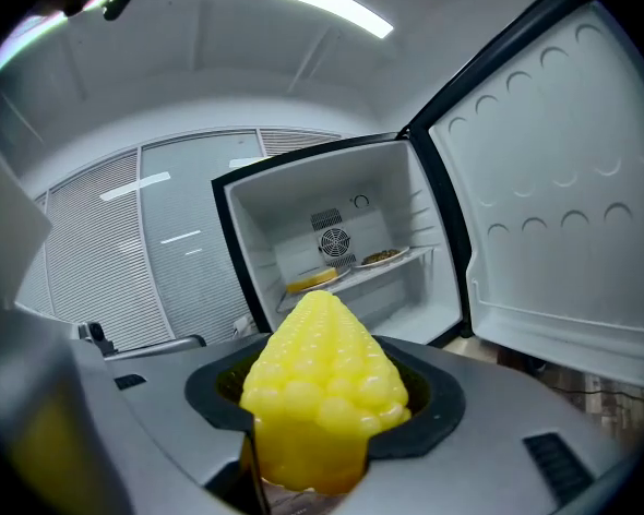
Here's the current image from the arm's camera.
Query: How far away from the viewer does the open fridge near 299,216 sit? Roughly is fine.
Result: 0.46 m.
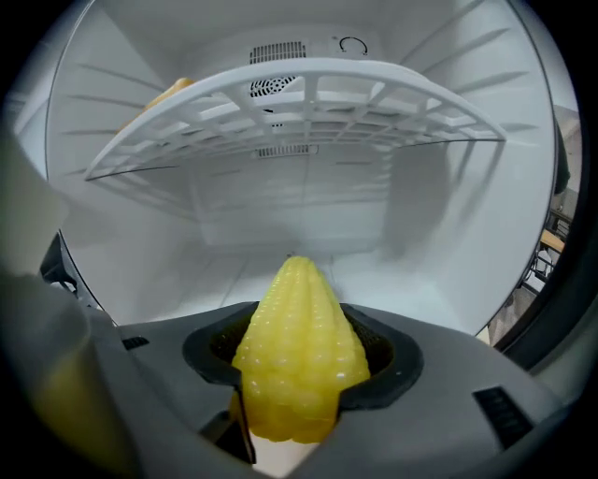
Query: How far away from the viewer does the surface at 194,212 sit? Roughly is fine.
Result: 0.22 m.
